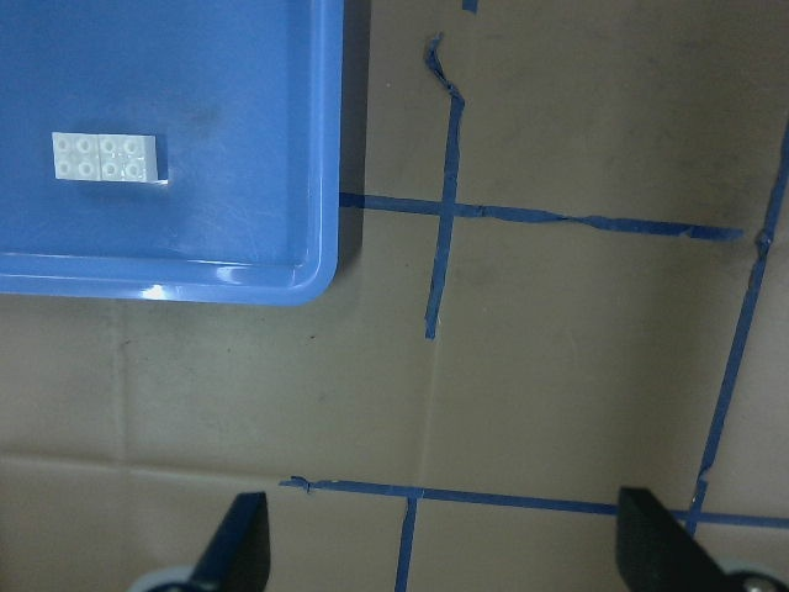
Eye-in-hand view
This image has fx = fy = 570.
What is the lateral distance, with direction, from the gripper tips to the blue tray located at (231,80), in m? Left 0.129 m
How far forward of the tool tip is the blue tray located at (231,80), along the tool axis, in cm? 26.4 cm
